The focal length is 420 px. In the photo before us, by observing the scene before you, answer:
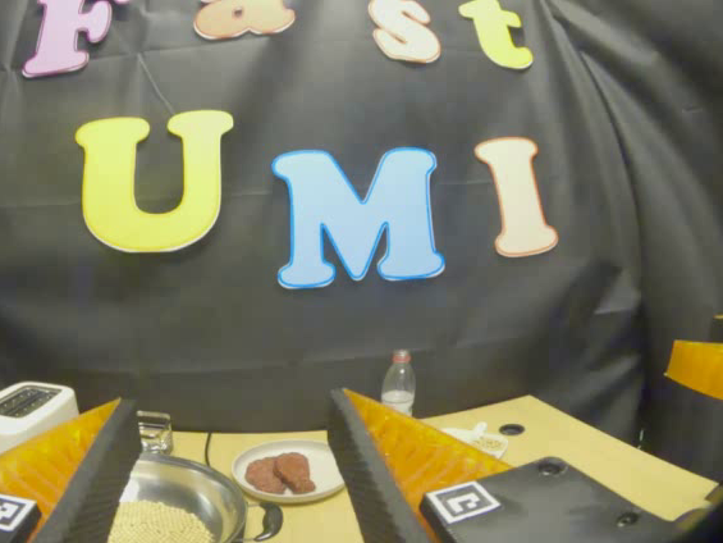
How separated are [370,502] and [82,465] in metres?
0.076

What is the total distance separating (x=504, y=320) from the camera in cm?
95.5

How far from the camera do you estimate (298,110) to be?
0.848 meters

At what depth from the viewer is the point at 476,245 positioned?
941mm

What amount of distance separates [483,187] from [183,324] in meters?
0.768

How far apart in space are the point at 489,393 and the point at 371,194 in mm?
621

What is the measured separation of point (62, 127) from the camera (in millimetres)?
687

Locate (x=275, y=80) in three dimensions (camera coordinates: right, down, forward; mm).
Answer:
(-174, -501, 838)

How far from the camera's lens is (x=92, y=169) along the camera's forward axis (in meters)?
0.707

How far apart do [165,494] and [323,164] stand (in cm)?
76.7

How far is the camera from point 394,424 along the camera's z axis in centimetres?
12.7

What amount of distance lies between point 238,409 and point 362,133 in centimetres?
74.3

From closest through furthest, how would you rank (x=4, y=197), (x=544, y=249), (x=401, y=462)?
(x=401, y=462), (x=4, y=197), (x=544, y=249)

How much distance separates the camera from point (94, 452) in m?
0.087

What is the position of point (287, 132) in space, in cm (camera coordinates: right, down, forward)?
(-15.1, -34.4, 83.8)

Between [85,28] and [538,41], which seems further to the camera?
[538,41]

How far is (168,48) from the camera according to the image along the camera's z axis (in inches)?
30.40

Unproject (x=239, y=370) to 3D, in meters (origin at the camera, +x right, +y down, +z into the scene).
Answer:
(-0.241, 0.242, 0.812)

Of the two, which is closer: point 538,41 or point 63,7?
point 63,7

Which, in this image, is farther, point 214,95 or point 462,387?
point 462,387

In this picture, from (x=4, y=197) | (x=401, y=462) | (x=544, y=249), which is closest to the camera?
(x=401, y=462)

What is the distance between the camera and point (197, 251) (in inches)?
30.66

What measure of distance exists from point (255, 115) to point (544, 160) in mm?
771
